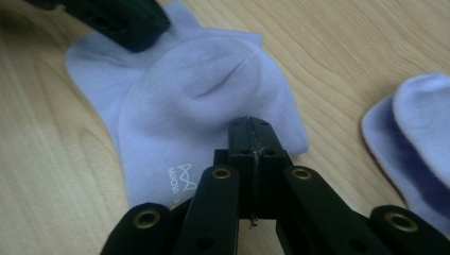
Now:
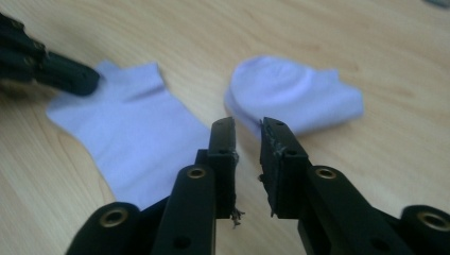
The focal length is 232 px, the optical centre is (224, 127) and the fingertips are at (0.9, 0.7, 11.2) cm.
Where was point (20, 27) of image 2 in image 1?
out of view
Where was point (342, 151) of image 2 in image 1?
out of view
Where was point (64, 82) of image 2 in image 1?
[112, 21]
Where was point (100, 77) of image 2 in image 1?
[169, 27]
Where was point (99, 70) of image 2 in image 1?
[169, 17]
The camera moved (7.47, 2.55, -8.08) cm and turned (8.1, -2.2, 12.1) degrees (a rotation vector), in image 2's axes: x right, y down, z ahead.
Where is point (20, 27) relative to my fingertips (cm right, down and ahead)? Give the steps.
Same point in image 1: out of view, so can't triangulate
Depth ~ 17.9 cm
Right of the camera ~ -15.9 cm
Down from the camera ~ -7.8 cm
Offset = (right, down, depth) - fingertips = (-15.9, -7.8, 17.9) - (0.9, 0.7, 11.2) = (-16.8, -8.5, 6.7) cm
Would closing now pinch that exact spot? no
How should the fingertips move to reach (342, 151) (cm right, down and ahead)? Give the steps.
Same point in image 1: out of view, so can't triangulate
Depth ~ 17.8 cm
Right of the camera = (x - centre x) * depth / focal length = (342 - 224) * 17.8 / 232 = 9.1 cm
Down from the camera = (y - centre y) * depth / focal length = (151 - 127) * 17.8 / 232 = 1.8 cm
Offset = (right, down, depth) - fingertips = (9.1, 1.8, 17.8) - (0.9, 0.7, 11.2) = (8.2, 1.1, 6.6) cm
Would closing now pinch that exact spot? no
